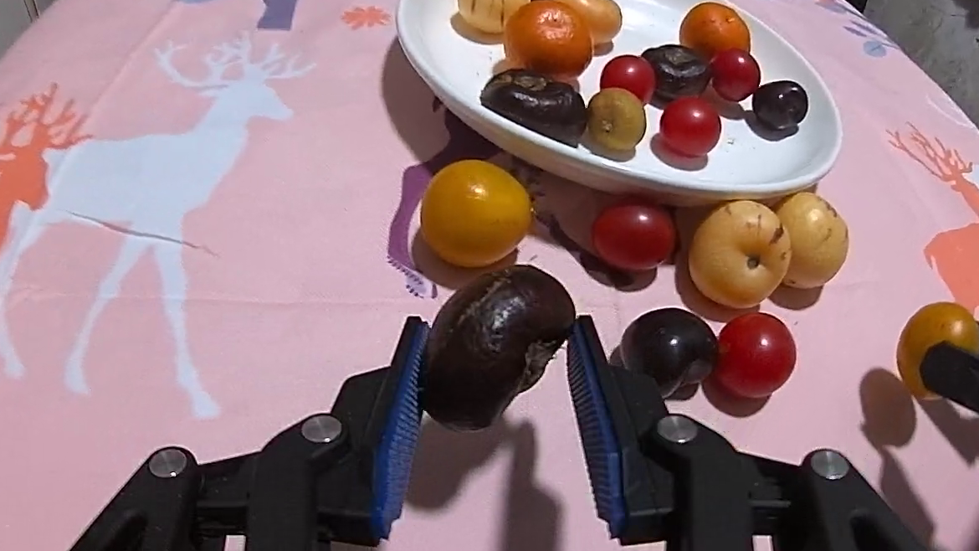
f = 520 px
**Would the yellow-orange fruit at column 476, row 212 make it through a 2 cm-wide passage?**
No.

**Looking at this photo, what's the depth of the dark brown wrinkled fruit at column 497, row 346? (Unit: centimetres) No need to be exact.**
Roughly 10 cm.

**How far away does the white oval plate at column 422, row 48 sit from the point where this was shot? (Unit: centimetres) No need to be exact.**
Roughly 23 cm.

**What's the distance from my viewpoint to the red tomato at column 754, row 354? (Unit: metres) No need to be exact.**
Roughly 0.15 m.

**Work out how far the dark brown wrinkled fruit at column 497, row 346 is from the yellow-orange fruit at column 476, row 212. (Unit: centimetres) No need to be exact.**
Roughly 8 cm.

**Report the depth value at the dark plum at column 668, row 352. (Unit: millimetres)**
Roughly 145 mm.

